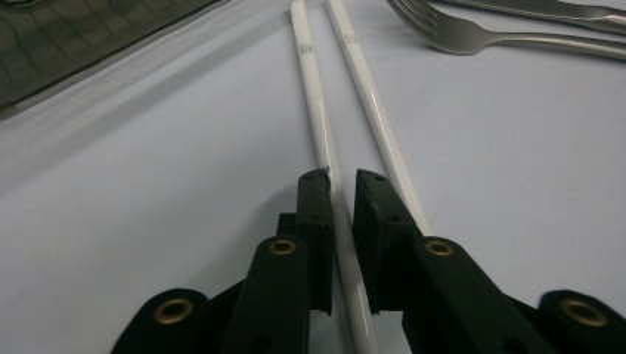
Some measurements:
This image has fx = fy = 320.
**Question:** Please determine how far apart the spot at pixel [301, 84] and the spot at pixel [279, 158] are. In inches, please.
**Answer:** approx 1.5 in

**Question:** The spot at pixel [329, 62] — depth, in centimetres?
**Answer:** 14.4 cm from the camera.

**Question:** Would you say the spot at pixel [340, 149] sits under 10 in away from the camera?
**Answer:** Yes

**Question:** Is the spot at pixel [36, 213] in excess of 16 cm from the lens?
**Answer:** No

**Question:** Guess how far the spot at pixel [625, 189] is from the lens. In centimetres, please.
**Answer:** The spot at pixel [625, 189] sits about 12.3 cm away.

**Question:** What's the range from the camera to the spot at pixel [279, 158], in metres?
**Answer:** 0.124 m or so.

